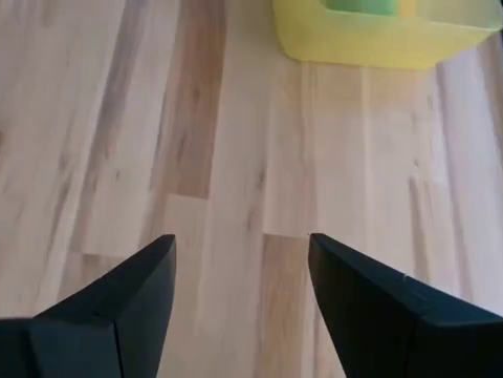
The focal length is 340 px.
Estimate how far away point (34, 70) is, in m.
0.25
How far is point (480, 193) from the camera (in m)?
0.32
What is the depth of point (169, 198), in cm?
24.8
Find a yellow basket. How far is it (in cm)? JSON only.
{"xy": [372, 33], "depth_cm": 29.5}
